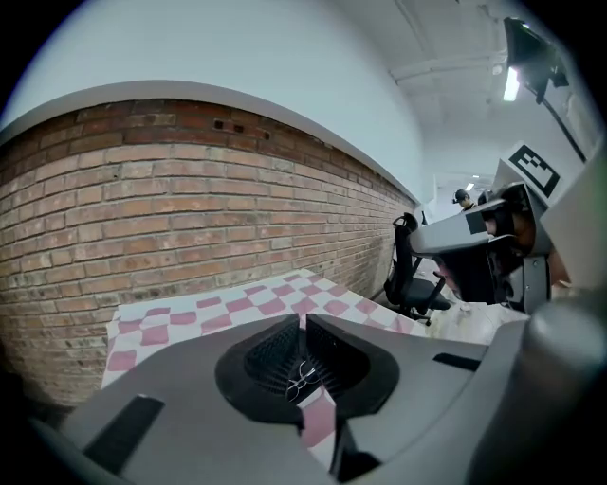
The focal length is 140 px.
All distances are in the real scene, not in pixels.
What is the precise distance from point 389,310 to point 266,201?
620mm

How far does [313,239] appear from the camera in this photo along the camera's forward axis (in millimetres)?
778

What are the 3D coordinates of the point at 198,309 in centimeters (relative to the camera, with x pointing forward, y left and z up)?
(37.4, 33.7, -21.3)

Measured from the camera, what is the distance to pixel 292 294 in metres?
0.518

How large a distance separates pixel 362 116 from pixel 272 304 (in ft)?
3.580

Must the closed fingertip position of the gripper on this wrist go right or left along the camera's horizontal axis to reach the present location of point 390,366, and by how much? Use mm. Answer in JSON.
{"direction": "right", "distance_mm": 28}

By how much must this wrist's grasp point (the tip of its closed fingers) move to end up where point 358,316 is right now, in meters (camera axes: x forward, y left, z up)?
(0.295, -0.164, -0.179)

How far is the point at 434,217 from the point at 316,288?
15.814 ft

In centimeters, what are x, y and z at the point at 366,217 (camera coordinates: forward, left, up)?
(112.0, -51.7, 21.3)

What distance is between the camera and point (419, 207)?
2.299 meters

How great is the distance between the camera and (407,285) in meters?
1.003

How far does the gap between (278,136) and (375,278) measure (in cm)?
162.8

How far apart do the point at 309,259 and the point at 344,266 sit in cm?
38.1

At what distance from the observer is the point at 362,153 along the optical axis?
722 millimetres

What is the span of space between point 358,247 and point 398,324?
31.59 inches

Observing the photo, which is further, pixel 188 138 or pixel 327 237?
pixel 327 237

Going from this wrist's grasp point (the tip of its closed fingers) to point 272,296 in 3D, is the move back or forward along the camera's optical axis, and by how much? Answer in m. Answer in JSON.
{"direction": "forward", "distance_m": 0.382}

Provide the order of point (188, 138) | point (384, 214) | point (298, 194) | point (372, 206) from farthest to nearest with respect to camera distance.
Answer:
point (384, 214)
point (372, 206)
point (298, 194)
point (188, 138)

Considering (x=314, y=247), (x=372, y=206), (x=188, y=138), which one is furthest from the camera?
(x=372, y=206)

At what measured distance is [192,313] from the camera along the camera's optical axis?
13.80 inches

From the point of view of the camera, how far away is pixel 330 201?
0.806 meters

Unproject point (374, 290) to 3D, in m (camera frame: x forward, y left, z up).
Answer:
(1.630, -0.870, -0.589)

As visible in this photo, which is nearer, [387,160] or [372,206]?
[387,160]

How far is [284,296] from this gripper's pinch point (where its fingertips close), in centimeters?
42.7

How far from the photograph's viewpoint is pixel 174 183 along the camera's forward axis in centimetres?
34.5

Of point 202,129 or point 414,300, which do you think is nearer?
point 202,129

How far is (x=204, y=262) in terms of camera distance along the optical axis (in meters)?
0.455
